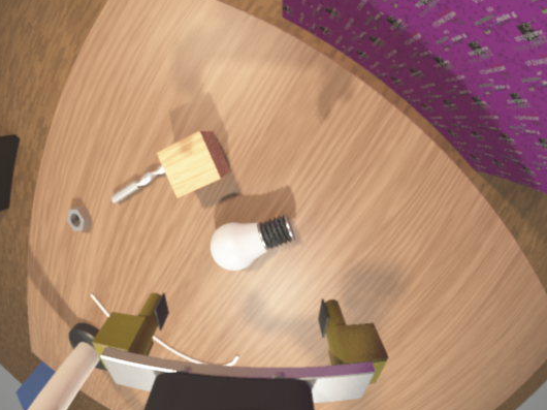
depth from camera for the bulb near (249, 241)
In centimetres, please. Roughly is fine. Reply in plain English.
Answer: The estimated depth of the bulb near (249, 241) from the camera is 22 cm.
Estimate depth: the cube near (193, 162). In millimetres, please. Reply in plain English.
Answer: The cube near (193, 162) is at a depth of 195 mm.
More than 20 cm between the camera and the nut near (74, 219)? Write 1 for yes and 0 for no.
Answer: 1
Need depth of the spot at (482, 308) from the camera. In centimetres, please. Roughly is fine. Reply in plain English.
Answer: The depth of the spot at (482, 308) is 27 cm.
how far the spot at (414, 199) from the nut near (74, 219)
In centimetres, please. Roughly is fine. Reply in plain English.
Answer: The spot at (414, 199) and the nut near (74, 219) sit about 37 cm from each other.
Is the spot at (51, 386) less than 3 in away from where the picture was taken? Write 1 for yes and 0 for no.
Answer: 0
